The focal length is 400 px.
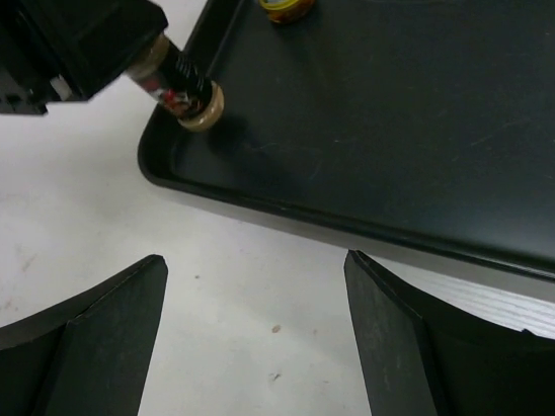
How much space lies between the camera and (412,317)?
85mm

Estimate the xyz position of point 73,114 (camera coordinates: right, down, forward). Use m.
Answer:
(-0.213, -0.097, 0.409)

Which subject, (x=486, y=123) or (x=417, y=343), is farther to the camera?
(x=486, y=123)

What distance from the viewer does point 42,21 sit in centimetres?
15.4

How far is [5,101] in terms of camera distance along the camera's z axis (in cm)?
18.0

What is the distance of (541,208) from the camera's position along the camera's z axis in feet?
0.70

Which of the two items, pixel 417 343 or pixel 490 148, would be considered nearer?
pixel 417 343

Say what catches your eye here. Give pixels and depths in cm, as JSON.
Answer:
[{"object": "black tray", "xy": [418, 115], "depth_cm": 26.0}]

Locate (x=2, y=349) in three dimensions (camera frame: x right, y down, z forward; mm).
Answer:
(-45, 23, 63)

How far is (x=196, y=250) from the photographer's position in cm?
28.7

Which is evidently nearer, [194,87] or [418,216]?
[418,216]

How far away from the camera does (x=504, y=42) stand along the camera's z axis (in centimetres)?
25.6

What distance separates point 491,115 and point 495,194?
0.05m

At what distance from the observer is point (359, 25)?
1.006 feet

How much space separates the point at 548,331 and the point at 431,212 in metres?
0.08

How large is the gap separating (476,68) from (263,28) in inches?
7.01

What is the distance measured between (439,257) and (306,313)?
83 mm

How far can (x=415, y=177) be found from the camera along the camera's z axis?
0.804 ft
